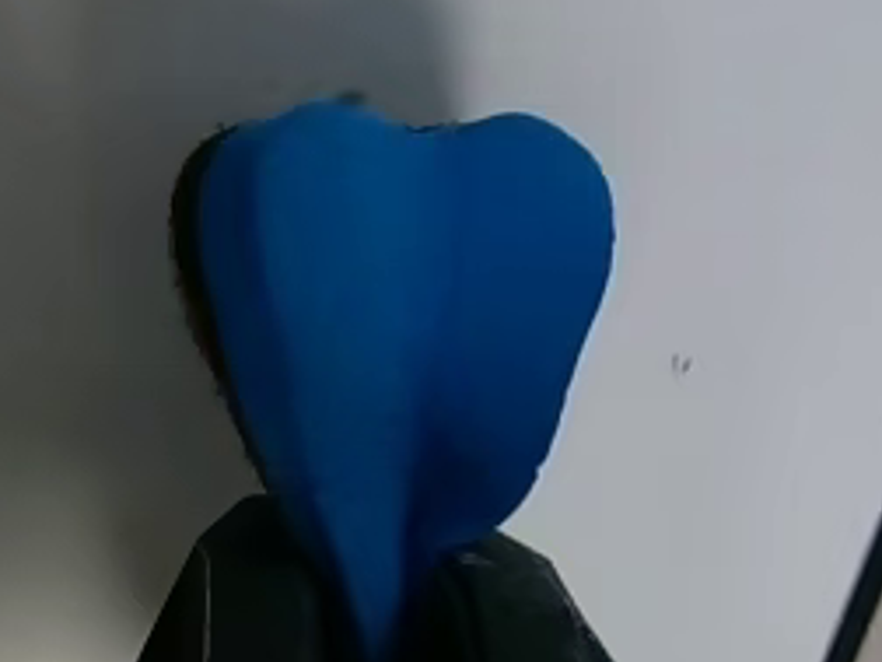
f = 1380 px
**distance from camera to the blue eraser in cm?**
10.9 cm

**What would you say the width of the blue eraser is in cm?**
2.9 cm

